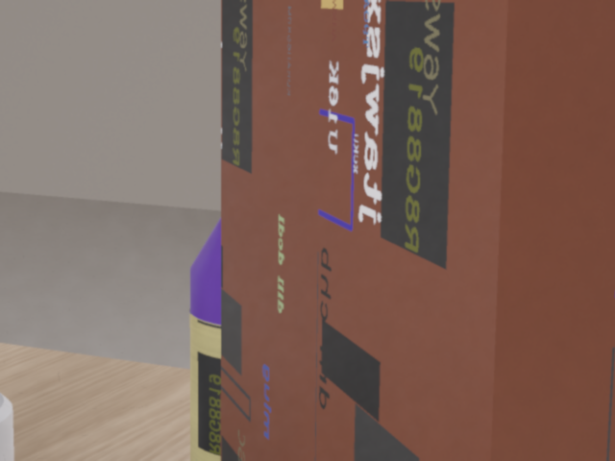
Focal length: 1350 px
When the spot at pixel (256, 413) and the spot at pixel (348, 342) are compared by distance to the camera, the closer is the spot at pixel (348, 342).
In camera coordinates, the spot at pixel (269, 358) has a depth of 39 cm.
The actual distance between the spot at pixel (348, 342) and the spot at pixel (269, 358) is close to 7 cm.
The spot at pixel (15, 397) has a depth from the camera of 79 cm.
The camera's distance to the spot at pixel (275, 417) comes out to 39 cm.
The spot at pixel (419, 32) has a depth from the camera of 27 cm.
